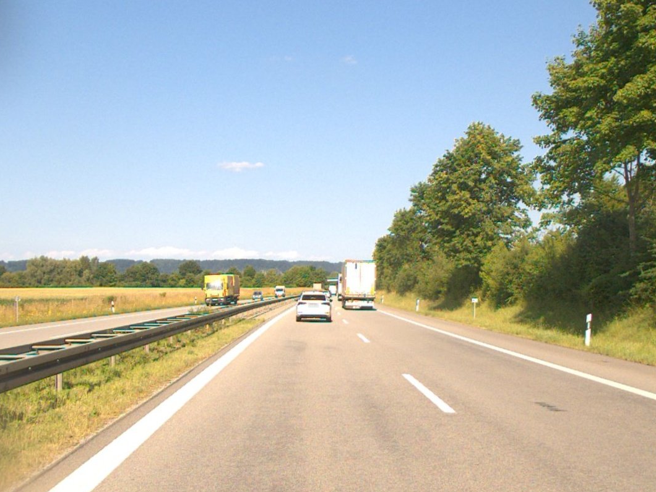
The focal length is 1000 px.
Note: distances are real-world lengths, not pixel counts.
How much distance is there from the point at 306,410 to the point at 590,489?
556 centimetres

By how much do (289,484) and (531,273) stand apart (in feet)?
144

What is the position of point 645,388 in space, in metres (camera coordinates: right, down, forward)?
(5.26, 2.26, 16.47)

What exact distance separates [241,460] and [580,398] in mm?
7294

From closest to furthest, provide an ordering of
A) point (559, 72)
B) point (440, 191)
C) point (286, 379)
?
1. point (286, 379)
2. point (559, 72)
3. point (440, 191)

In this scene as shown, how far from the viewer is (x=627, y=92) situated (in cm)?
2931

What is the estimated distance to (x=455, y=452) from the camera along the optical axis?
9.52 meters

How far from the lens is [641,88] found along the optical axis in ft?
96.8

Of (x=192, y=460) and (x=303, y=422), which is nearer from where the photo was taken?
(x=192, y=460)

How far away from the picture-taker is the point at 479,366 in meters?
20.5

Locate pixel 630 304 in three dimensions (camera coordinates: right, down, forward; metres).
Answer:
(11.29, 2.07, 37.26)

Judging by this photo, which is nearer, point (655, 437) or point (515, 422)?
point (655, 437)

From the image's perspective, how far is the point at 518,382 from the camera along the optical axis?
56.2 ft

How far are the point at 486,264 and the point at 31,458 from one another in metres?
60.3

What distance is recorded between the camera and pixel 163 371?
17.5m

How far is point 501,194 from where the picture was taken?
2992 inches

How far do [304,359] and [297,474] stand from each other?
13563mm

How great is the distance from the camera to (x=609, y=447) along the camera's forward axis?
10.1m

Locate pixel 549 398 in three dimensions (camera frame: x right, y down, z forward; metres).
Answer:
(3.24, 2.13, 14.55)

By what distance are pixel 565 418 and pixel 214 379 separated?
697 cm

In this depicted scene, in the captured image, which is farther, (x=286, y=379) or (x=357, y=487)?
(x=286, y=379)

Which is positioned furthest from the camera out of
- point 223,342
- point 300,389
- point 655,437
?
point 223,342

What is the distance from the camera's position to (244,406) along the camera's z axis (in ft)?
43.0
